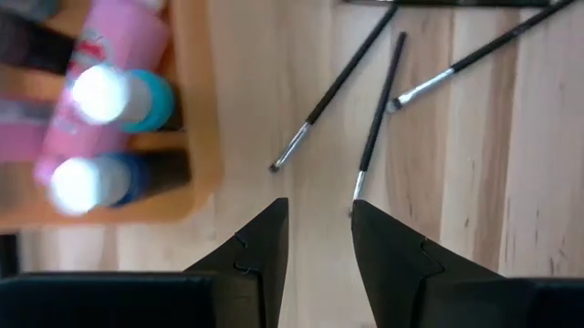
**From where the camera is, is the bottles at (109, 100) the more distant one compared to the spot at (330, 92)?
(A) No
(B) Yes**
A

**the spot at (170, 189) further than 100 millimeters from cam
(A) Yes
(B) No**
A

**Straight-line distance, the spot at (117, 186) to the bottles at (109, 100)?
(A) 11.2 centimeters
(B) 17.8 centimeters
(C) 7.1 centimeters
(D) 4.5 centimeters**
D

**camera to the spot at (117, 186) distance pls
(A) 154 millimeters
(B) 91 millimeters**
A

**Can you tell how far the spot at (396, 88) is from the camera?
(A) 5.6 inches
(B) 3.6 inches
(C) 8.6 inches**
C

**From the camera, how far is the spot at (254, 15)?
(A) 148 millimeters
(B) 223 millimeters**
B

